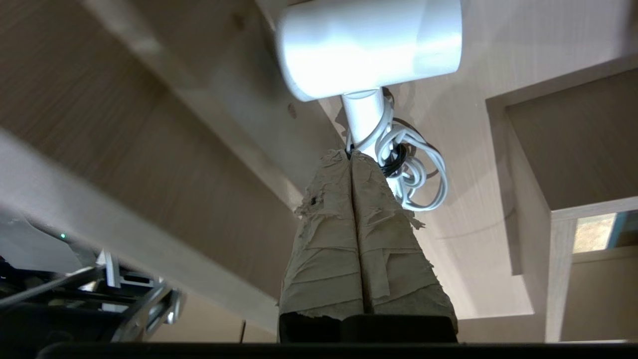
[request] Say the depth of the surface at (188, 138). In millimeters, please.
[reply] Depth: 170 millimeters.
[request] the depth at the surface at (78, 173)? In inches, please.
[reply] 4.7 inches or so.
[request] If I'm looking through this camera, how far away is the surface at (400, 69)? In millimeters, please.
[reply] The depth is 217 millimeters.
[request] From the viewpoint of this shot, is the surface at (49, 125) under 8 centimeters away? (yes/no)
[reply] No
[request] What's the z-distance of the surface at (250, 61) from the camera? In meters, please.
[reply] I'd estimate 0.226 meters.
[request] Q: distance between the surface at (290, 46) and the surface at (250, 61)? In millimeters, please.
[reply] I get 32 millimeters.
